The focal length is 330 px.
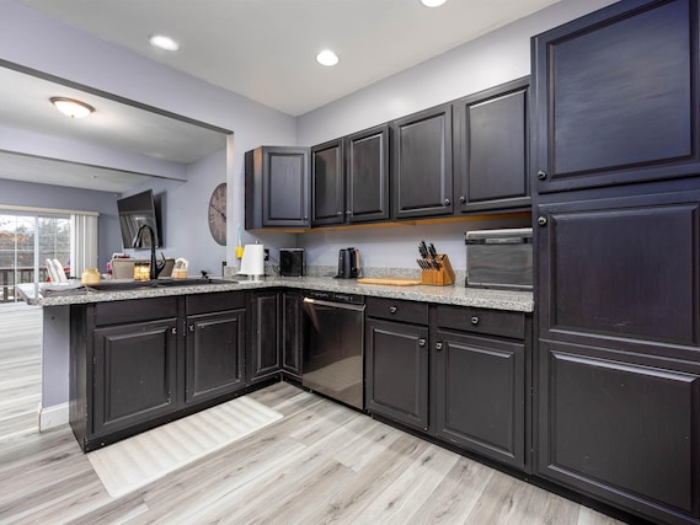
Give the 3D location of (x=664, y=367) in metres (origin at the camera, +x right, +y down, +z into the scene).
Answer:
(1.21, 0.40, 1.22)

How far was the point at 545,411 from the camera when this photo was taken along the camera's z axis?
1501 millimetres

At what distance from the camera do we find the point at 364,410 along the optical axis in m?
2.31

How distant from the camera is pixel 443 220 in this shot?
2.36 m

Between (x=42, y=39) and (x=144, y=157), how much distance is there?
3641 millimetres

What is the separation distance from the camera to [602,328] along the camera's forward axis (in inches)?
53.5

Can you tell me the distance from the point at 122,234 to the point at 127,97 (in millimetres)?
6380

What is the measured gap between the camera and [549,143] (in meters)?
1.51

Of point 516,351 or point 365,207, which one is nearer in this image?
point 516,351

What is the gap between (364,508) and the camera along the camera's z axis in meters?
1.49

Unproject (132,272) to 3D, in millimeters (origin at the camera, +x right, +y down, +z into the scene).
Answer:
(-3250, 147, 5085)

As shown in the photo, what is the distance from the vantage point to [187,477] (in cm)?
174

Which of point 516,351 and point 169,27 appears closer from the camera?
point 516,351

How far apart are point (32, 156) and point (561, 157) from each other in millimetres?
6186

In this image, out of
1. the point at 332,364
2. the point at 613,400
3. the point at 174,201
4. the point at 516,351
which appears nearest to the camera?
the point at 613,400

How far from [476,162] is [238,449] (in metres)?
2.27

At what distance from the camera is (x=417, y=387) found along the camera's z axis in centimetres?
197

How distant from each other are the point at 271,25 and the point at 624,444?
9.97 ft

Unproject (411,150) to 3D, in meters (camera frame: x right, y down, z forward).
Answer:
(0.45, -0.81, 2.37)

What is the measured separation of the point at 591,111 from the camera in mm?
1385

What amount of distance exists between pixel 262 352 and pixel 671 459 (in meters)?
2.52

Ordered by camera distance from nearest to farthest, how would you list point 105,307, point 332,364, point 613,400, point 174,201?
point 613,400, point 105,307, point 332,364, point 174,201

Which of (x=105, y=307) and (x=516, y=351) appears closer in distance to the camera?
(x=516, y=351)
